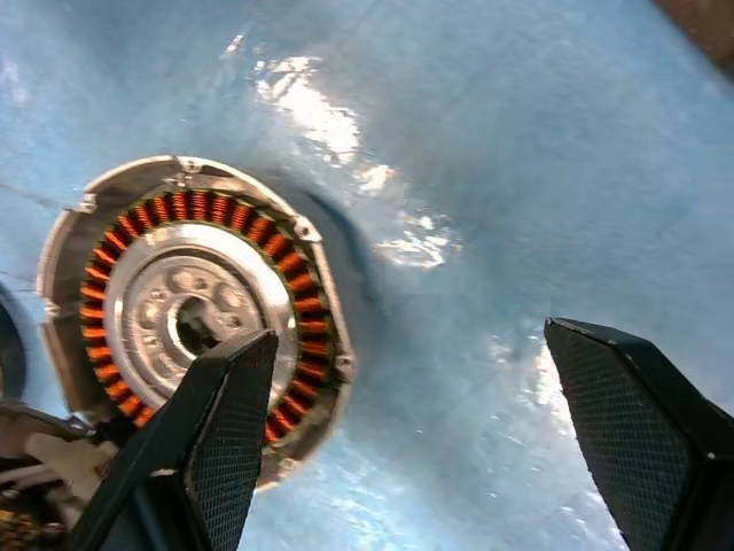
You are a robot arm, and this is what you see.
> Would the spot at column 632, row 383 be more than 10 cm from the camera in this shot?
no
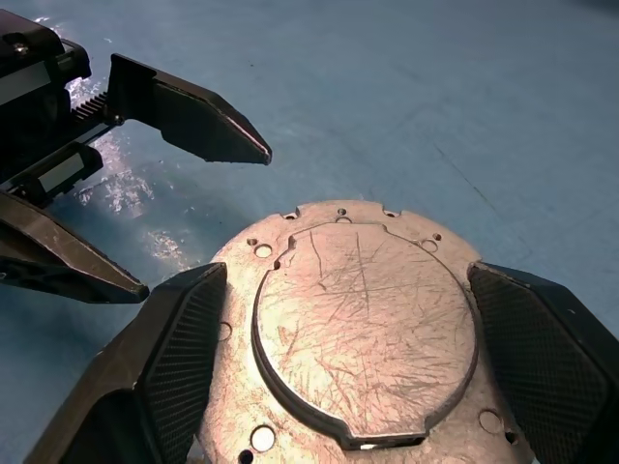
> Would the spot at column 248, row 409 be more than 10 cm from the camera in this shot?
no
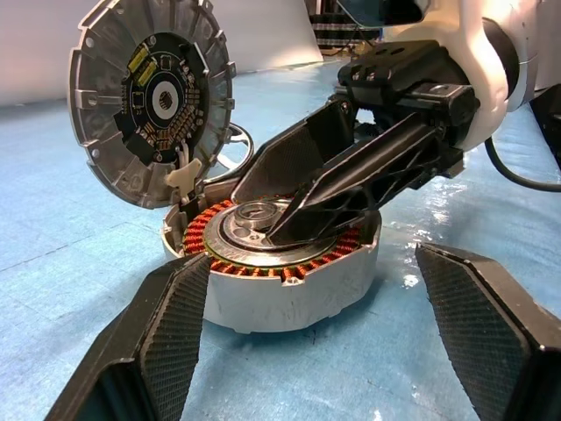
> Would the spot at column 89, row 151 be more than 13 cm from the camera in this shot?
no
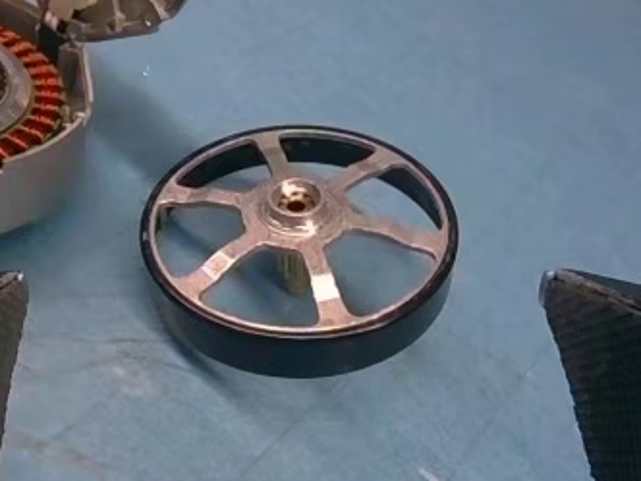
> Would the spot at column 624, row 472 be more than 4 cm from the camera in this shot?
yes
